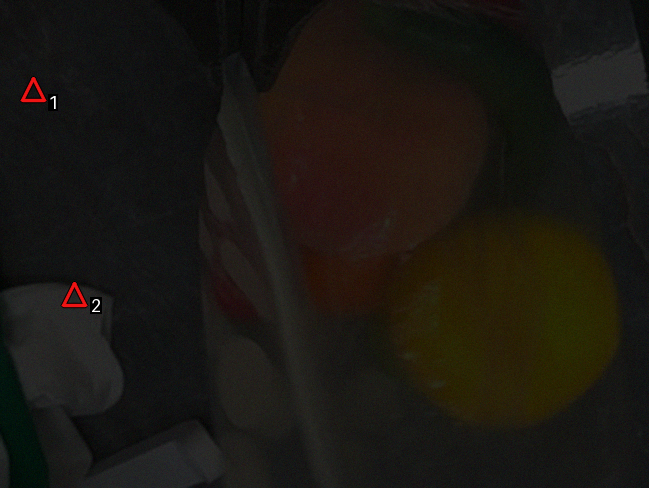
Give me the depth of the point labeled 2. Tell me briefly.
The depth at the point labeled 2 is 0.424 metres.
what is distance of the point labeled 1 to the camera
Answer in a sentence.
The point labeled 1 has a depth from the camera of 0.383 metres.
